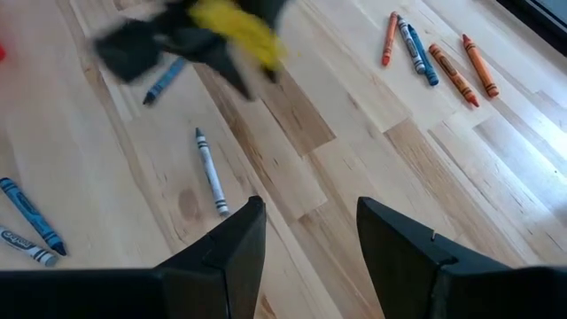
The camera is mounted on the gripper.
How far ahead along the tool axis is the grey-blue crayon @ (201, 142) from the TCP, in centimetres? 16.8
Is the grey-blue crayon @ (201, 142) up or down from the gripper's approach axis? down
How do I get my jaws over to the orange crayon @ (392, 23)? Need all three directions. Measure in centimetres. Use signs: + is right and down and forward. (11.7, -8.9, 29.4)
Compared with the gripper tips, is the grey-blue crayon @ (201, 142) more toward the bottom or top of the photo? top
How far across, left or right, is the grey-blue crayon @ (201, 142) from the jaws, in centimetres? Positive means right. -9.6
